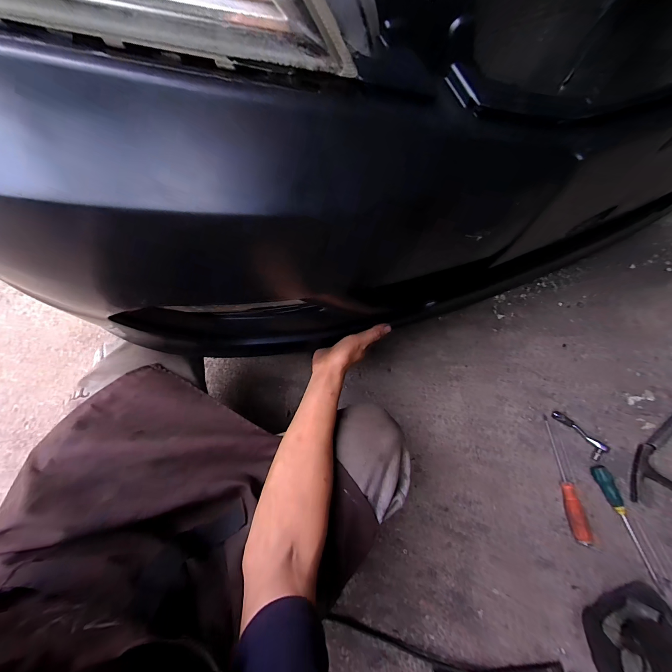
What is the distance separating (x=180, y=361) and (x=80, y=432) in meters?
0.177

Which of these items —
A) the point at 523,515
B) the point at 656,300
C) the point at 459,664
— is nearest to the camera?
the point at 459,664

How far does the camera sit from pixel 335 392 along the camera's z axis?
1.490 feet

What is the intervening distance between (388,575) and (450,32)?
804 millimetres

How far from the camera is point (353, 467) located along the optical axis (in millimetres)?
427

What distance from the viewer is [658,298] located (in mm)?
839

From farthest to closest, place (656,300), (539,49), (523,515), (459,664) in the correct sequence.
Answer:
(656,300) → (523,515) → (459,664) → (539,49)

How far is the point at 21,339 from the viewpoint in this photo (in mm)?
858

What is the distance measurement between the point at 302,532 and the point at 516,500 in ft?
1.874

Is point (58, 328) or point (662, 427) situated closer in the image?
point (662, 427)

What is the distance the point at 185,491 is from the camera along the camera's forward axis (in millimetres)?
389

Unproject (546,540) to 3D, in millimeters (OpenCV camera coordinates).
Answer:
(433, 421, 628)

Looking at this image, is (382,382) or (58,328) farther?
(58,328)

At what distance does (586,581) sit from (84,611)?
2.714 feet

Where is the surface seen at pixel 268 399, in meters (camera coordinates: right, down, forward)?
(-0.173, 0.162, 0.780)

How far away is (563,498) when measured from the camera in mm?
657

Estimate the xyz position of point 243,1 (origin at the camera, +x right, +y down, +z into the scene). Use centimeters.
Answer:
(-4.6, -16.7, 15.2)

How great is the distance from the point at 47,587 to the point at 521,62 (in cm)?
77.4

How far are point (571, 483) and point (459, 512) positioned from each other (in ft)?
0.821

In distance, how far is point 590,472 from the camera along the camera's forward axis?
0.676 metres

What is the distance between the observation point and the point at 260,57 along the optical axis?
6.24 inches

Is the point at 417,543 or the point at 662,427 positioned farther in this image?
the point at 662,427

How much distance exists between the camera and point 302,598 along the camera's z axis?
28.4 centimetres
